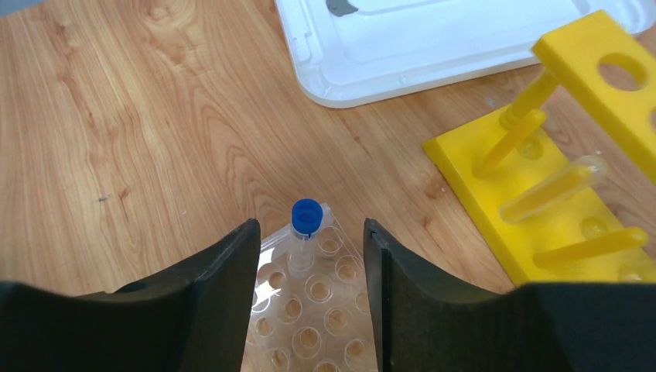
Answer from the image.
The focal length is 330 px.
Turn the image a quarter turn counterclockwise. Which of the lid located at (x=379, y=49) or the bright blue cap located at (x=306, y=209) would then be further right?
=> The bright blue cap.
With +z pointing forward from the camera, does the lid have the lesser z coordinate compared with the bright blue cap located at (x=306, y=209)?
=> No.
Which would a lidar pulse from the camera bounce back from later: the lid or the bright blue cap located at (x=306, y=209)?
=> The lid.
